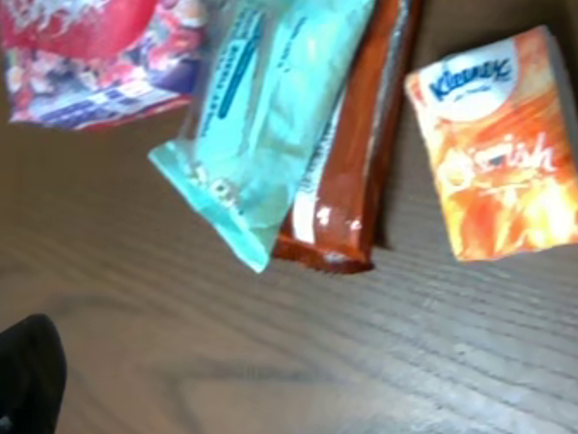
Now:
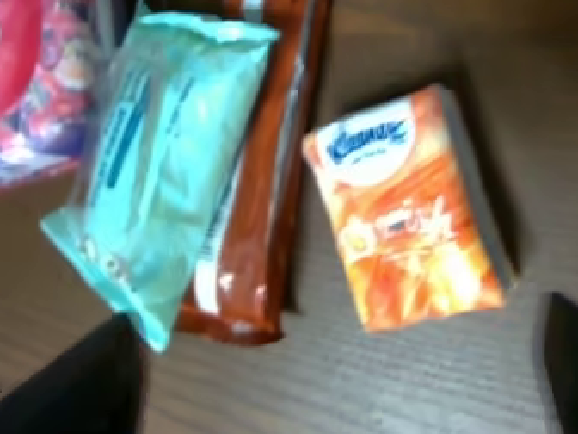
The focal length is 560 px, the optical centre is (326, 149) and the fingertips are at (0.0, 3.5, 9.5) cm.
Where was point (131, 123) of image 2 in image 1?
[243, 58]
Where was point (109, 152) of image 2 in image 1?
[221, 86]
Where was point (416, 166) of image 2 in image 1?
[518, 103]
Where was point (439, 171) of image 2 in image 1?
[541, 108]
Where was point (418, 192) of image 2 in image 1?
[519, 128]
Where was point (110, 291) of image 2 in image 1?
[217, 215]
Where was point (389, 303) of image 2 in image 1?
[483, 235]
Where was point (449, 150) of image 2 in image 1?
[553, 89]
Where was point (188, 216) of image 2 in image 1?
[292, 148]
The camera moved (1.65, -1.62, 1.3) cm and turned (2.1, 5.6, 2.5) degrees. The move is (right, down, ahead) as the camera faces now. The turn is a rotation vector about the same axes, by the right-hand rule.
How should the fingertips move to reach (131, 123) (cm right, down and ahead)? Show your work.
Match in image 1: (243, 58)
Lens distortion: small
With the camera's turn undone = (243, 58) rotated by (-2.1, -5.6, -2.5) degrees = (183, 82)
Disparity in x = 183 - 131 = 52 px
Pixels from centre = 183 - 326 = -143 px
Depth = (focal length · move right - pixels from centre · move ahead) / disparity = (560 · 1.65 - (-143) · 1.3) / 52 = (924 - (-185.9)) / 52 = 1109.9 / 52 = 21.3 cm
Right of the camera = (x - centre x) · depth / focal length = (131 - 326) · 21.3 / 560 = -7.4 cm
Down from the camera = (y - centre y) · depth / focal length = (123 - 149) · 21.3 / 560 = -1.0 cm
From the fingertips = (right, down, depth) - fingertips = (-7.4, -1.0, 21.3) - (0.0, 3.5, 9.5) = (-7.4, -4.5, 11.8) cm
Would the fingertips close on that exact spot? no
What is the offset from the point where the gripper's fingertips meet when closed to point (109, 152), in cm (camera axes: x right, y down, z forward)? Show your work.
Match in image 1: (221, 86)
Lens distortion: small
With the camera's turn undone = (221, 86) rotated by (-2.1, -5.6, -2.5) degrees = (161, 111)
Disparity in x = 161 - 109 = 52 px
Pixels from centre = 161 - 326 = -165 px
Depth = (focal length · move right - pixels from centre · move ahead) / disparity = (560 · 1.65 - (-165) · 1.3) / 52 = (924 - (-214.5)) / 52 = 1138.5 / 52 = 21.9 cm
Right of the camera = (x - centre x) · depth / focal length = (109 - 326) · 21.9 / 560 = -8.5 cm
Down from the camera = (y - centre y) · depth / focal length = (152 - 149) · 21.9 / 560 = 0.1 cm
From the fingertips = (right, down, depth) - fingertips = (-8.5, 0.1, 21.9) - (0.0, 3.5, 9.5) = (-8.5, -3.4, 12.4) cm
Would the fingertips close on that exact spot? no
